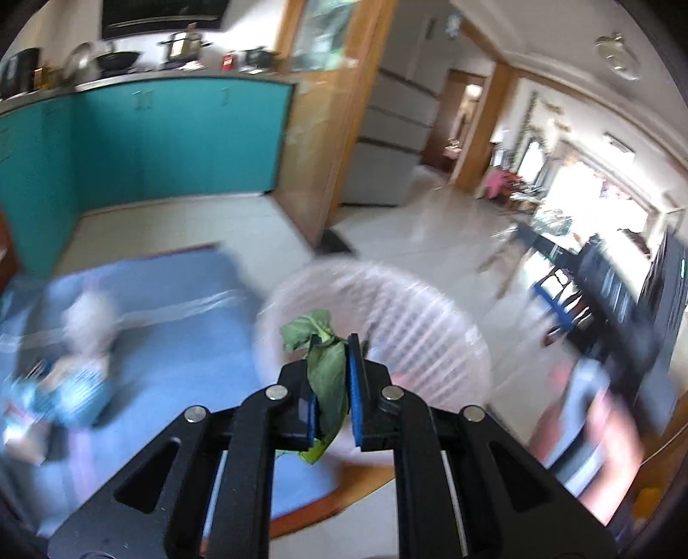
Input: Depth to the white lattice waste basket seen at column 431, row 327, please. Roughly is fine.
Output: 39 cm
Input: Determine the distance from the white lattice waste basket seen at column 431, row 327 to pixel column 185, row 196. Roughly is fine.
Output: 151 cm
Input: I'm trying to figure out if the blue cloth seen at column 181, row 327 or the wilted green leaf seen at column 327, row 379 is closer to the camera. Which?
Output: The wilted green leaf
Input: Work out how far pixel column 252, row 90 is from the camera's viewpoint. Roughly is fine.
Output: 113 cm
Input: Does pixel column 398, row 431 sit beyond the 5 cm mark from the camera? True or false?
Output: True
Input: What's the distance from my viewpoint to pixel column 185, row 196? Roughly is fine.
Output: 134 cm
